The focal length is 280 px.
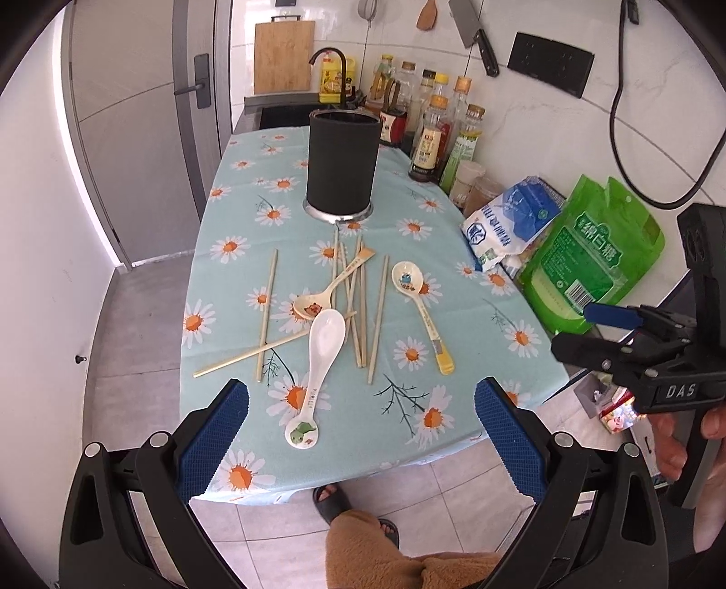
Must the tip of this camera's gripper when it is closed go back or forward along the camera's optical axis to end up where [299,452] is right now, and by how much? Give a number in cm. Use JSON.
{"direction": "forward", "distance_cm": 9.4}

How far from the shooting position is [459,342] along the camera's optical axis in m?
0.32

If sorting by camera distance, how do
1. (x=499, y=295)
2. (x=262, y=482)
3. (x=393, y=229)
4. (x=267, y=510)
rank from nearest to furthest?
(x=262, y=482), (x=499, y=295), (x=393, y=229), (x=267, y=510)

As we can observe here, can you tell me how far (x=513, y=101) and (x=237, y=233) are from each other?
54.0cm

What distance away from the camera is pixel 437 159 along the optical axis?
54.2cm

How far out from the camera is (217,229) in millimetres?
396

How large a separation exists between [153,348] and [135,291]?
488mm

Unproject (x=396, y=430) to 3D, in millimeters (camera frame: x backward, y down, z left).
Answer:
(-250, 123, -31)

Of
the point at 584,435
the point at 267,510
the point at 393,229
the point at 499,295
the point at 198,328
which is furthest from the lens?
the point at 584,435

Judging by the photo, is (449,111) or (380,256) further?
(449,111)

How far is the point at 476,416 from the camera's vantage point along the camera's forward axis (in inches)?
10.46

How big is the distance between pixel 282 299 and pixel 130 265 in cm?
181.7

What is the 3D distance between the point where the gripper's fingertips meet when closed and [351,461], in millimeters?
146

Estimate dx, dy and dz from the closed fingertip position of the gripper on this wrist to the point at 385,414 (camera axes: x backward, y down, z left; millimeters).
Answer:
(-129, 74, -20)

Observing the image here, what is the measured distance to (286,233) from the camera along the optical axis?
40.7 cm

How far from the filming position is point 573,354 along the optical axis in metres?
0.13

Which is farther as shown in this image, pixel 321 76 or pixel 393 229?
pixel 321 76

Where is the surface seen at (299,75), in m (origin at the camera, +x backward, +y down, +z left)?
(-0.913, -1.008, 0.291)

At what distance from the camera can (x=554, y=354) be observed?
0.454 ft

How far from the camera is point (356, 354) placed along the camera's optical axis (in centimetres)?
29.5

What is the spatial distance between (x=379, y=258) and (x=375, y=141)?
6.89 inches

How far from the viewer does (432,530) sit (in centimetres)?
82.5

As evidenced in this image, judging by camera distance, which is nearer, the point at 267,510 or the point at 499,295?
the point at 499,295

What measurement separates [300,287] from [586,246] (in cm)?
38.7

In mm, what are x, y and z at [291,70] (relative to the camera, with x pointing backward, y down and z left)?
(-879, -1020, 319)

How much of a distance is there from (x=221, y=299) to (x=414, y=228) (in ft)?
1.05

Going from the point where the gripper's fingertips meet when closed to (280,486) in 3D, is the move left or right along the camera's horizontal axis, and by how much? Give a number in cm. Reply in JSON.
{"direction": "left", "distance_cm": 7.5}
